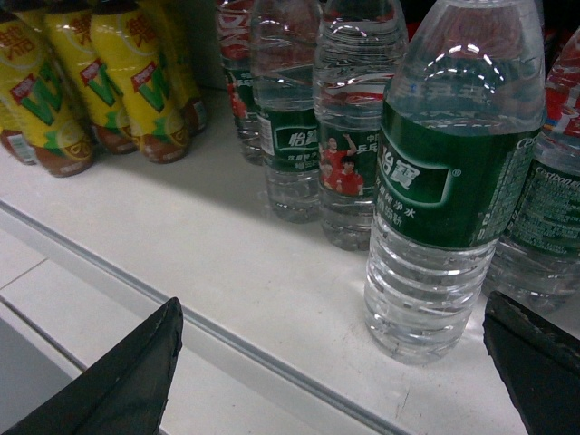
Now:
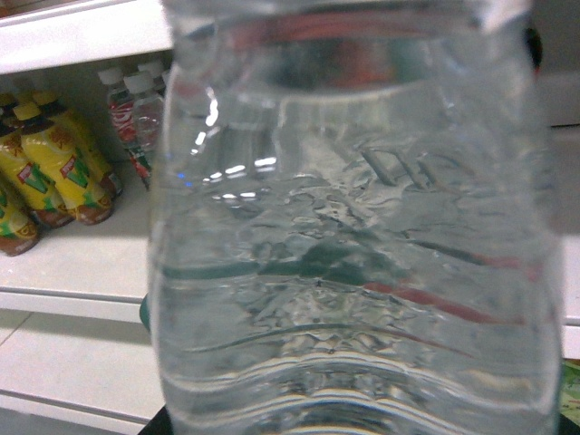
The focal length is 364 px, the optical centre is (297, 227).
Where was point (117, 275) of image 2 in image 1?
[167, 253]
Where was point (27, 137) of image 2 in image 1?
[98, 19]
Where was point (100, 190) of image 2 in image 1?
[177, 120]
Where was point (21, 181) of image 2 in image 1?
[83, 82]
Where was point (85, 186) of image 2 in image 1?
[160, 109]
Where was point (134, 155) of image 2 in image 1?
[235, 81]
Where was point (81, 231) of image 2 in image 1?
[142, 168]
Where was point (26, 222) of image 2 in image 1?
[80, 138]
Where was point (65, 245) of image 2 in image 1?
[118, 181]
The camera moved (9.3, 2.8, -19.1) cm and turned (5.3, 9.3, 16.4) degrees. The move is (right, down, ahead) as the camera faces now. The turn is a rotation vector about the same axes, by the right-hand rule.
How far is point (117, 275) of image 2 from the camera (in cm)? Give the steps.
Same point in image 1: (167, 253)
Lens distortion: small
Without the rotation = (167, 253) rotated by (-5.3, -9.3, -16.4) degrees = (113, 338)
Shift in y = 338 − 275 = 63 px
Pixels from centre = 338 − 227 = 111 px
Depth = (focal length × move down − pixels from centre × move ahead) ÷ shift = (364 × 2.8 − 111 × (-19.1)) ÷ 63 = (1019.2 − (-2120.1)) ÷ 63 = 3139.3 ÷ 63 = 49.8 cm
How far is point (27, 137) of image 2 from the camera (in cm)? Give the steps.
Same point in image 1: (98, 19)
Lens distortion: small
Without the rotation = (98, 19) rotated by (-5.3, -9.3, -16.4) degrees = (-28, 116)
Shift in x = -28 − 27 = -55 px
Pixels from centre = -28 − 297 = -325 px
Depth = (focal length × move right − pixels from centre × move ahead) ÷ shift = (364 × 9.3 − (-325) × (-19.1)) ÷ (-55) = (3385.2 − 6207.5) ÷ (-55) = -2822.3 ÷ (-55) = 51.3 cm
